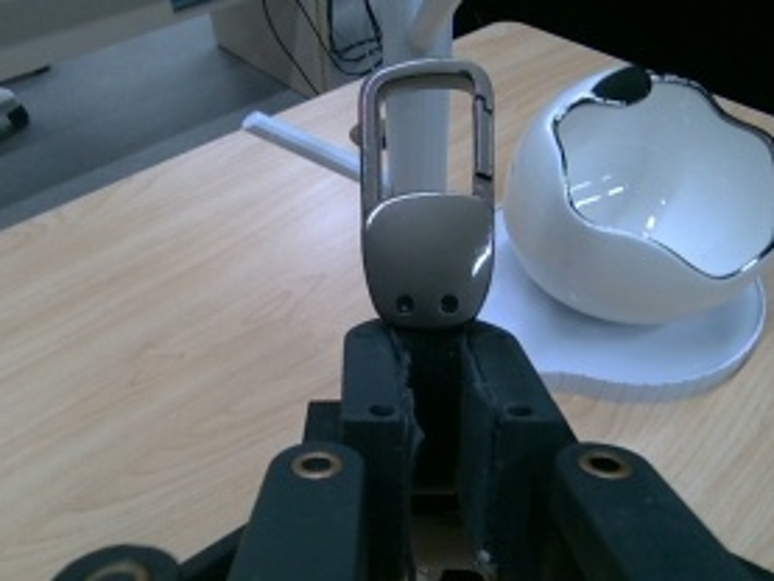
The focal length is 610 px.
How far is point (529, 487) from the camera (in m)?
0.080
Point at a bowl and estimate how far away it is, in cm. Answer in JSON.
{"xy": [644, 177], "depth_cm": 34.7}
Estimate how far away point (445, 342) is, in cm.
10.8
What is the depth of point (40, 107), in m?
1.801
